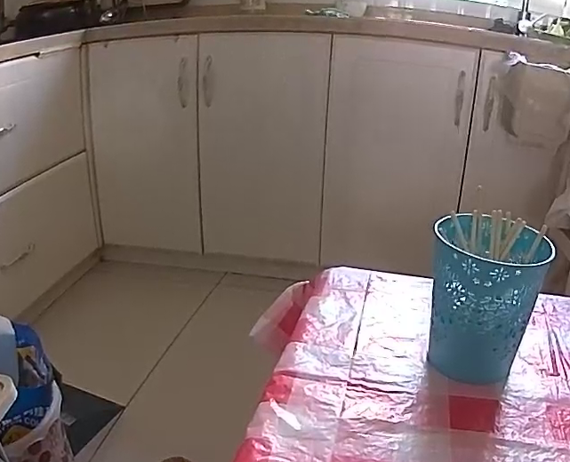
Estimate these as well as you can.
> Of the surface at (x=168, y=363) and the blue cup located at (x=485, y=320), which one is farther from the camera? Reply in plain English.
Comparing how far the blue cup located at (x=485, y=320) and the surface at (x=168, y=363) are from the camera, the farther is the surface at (x=168, y=363).
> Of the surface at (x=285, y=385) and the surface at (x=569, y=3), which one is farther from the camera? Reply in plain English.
Comparing how far the surface at (x=569, y=3) and the surface at (x=285, y=385) are from the camera, the farther is the surface at (x=569, y=3).
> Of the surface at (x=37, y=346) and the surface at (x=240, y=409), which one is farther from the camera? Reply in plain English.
Comparing how far the surface at (x=240, y=409) and the surface at (x=37, y=346) are from the camera, the farther is the surface at (x=240, y=409).
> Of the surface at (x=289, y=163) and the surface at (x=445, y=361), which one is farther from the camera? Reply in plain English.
Comparing how far the surface at (x=445, y=361) and the surface at (x=289, y=163) are from the camera, the farther is the surface at (x=289, y=163).
